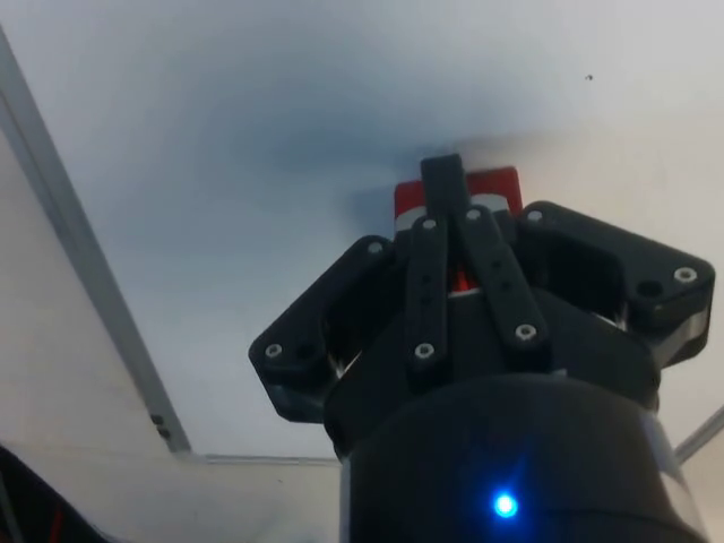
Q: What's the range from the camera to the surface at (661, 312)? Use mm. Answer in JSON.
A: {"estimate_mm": 158}
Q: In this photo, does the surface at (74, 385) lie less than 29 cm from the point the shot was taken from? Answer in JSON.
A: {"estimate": false}
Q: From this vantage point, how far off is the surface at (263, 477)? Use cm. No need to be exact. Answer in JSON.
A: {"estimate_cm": 63}
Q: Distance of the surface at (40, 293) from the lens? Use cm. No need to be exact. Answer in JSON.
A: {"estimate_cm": 38}
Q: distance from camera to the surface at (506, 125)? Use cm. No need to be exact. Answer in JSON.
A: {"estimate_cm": 27}
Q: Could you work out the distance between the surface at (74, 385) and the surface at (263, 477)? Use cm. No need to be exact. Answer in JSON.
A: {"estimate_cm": 21}
